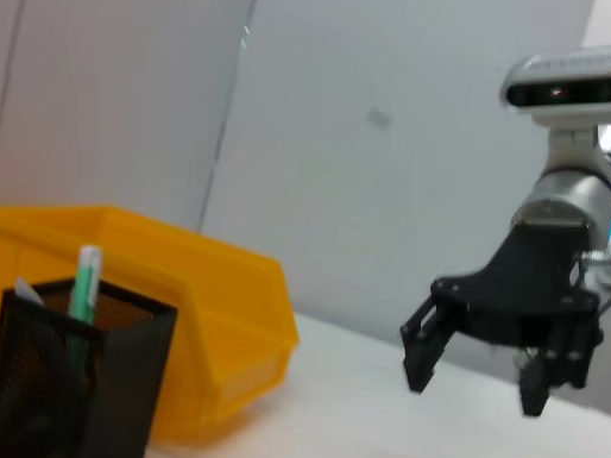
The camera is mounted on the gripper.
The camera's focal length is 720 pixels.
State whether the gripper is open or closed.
The gripper is open, with a clear gap between its black fingers.
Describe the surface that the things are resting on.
They are on a plain white surface, with pale grey panels behind it.
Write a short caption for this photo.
Robot gripper near a yellow bin and black mesh holder
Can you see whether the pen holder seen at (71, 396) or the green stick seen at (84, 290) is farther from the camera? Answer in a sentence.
The green stick is farther.
